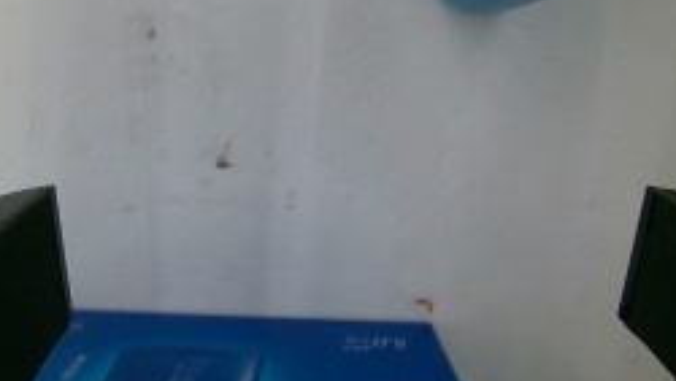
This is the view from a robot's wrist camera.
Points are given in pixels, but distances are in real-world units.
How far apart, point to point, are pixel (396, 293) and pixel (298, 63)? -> Approximately 13.6 cm.
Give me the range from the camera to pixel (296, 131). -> 31.0 cm or so.
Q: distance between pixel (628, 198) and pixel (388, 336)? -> 15.0 cm or so.
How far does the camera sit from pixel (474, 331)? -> Its depth is about 33.7 cm.
